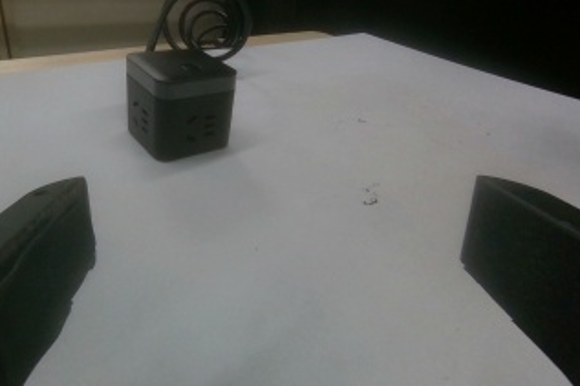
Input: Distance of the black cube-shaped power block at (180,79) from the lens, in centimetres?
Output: 24.2 cm
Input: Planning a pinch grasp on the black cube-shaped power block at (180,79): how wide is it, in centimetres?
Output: 7.3 cm
